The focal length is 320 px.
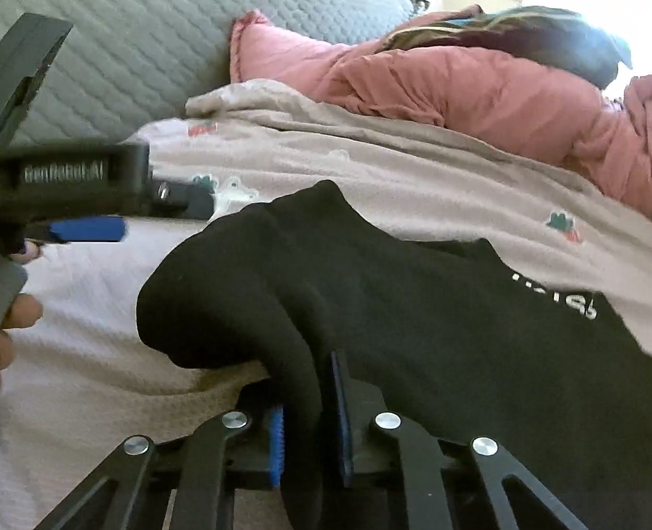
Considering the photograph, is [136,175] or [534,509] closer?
[534,509]

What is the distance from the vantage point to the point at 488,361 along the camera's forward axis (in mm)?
149

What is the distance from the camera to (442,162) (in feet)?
1.37

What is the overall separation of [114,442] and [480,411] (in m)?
0.17

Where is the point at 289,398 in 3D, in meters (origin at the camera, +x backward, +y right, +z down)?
(-0.091, -0.011, 0.041)

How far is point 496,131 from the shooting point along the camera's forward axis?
1.299ft

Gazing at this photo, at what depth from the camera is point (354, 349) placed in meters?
0.14

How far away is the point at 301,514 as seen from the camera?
8.7 cm

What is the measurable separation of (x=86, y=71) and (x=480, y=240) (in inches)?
27.64

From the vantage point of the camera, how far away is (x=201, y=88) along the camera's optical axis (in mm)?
619

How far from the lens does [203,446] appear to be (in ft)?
0.21

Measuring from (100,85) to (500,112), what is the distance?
2.316ft

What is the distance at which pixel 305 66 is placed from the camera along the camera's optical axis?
0.59 metres

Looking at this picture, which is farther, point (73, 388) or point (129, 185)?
point (73, 388)

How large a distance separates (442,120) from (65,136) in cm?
66.4

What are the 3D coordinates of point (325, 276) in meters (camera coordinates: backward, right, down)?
(-0.183, 0.000, 0.006)

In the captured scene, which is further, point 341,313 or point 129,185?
point 341,313

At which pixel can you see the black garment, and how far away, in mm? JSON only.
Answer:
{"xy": [417, 313], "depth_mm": 174}

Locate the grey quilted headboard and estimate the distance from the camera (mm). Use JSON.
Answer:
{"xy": [131, 42], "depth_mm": 445}
